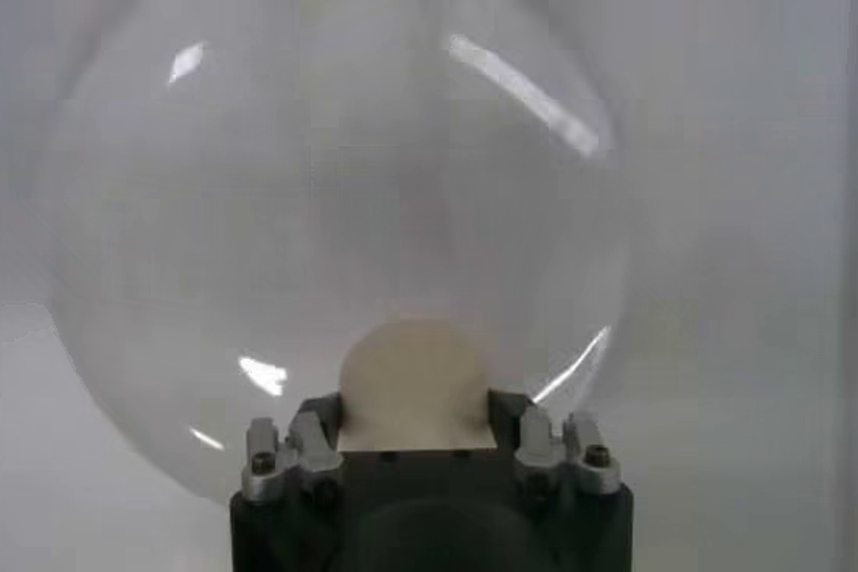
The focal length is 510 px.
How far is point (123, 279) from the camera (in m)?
0.279
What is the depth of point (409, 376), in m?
0.220
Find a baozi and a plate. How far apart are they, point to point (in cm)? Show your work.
Baozi: at (414, 384), depth ≈ 22.0 cm
Plate: at (215, 233), depth ≈ 28.7 cm
Gap across the image ≈ 13.2 cm
Depth gap = 28.7 − 22.0 = 6.7 cm
Straight-line distance = √(gap across the image² + depth gap²) = √(13.2² + 6.7²) = 14.8 cm
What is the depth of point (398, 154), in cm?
29.5
